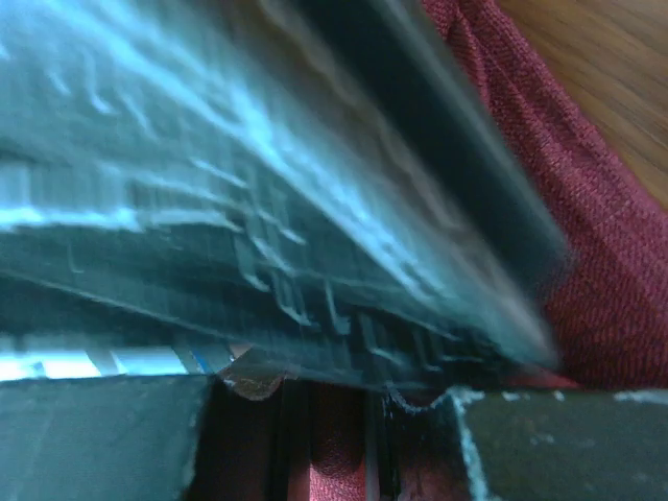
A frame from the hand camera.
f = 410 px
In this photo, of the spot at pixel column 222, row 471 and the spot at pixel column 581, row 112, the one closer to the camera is the spot at pixel column 222, row 471.
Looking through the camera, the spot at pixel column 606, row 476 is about 2.9 cm away.
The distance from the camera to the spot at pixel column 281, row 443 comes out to 6.9 cm.
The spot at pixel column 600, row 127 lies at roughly 7.6 cm from the camera.
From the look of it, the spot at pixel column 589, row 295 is 8.5 cm from the camera.
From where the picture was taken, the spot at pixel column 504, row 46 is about 8.4 cm away.
